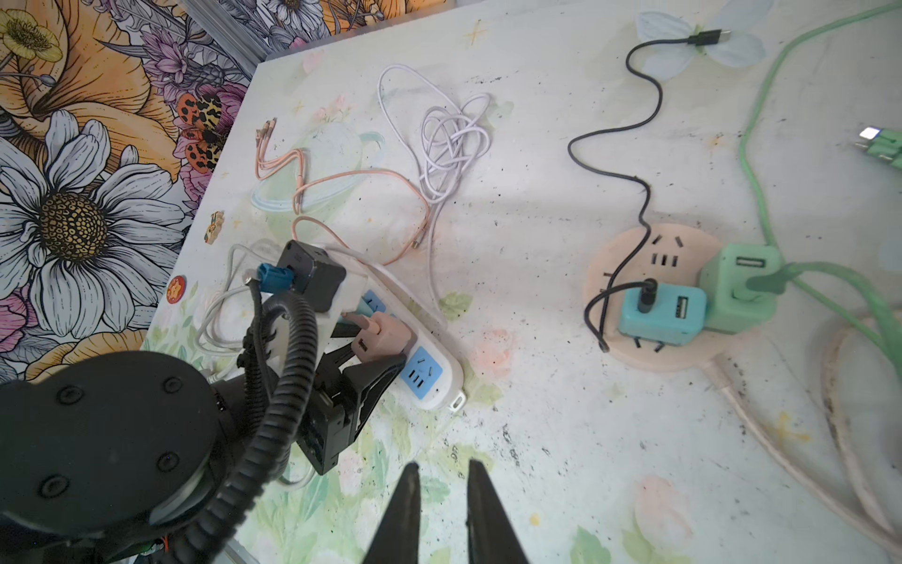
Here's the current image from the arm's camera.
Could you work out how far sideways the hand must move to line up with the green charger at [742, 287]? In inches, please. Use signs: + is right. 6.4
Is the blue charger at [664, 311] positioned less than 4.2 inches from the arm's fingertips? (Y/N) N
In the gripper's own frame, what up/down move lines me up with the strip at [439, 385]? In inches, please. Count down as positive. 4.1
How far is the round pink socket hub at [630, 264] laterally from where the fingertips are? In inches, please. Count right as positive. 5.7
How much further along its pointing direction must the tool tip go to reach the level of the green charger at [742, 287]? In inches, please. 3.5
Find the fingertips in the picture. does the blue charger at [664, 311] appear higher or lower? higher
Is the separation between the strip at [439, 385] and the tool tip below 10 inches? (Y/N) Y
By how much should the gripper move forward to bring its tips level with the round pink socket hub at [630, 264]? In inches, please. 6.3
